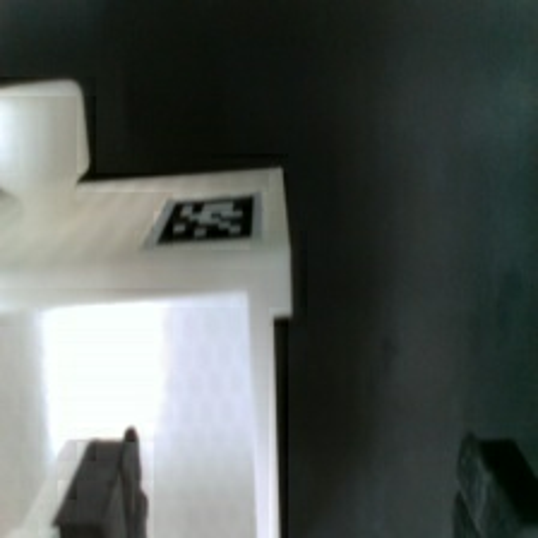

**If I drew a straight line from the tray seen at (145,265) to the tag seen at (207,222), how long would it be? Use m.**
0.018 metres

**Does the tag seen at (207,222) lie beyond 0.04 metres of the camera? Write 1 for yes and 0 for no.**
1

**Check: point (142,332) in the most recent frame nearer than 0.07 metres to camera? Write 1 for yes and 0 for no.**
0

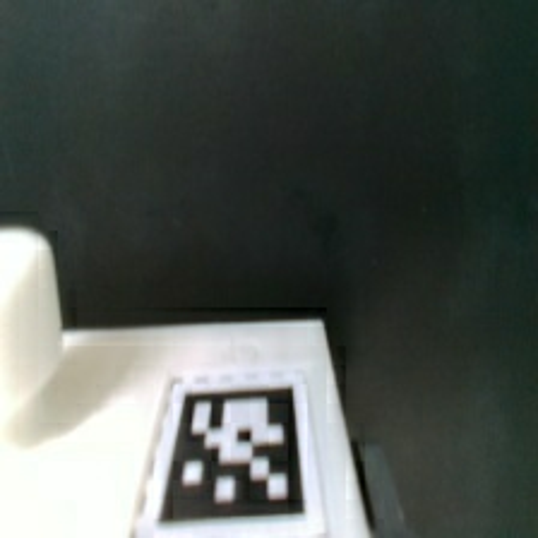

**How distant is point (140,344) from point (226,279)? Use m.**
0.025 metres

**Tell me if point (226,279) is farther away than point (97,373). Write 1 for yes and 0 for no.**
1

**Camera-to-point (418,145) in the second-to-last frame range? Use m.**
0.112 metres

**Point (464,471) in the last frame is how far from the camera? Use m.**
0.104 metres

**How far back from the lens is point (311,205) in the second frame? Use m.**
0.095 metres

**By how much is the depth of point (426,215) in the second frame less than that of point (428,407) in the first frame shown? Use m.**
0.034 metres

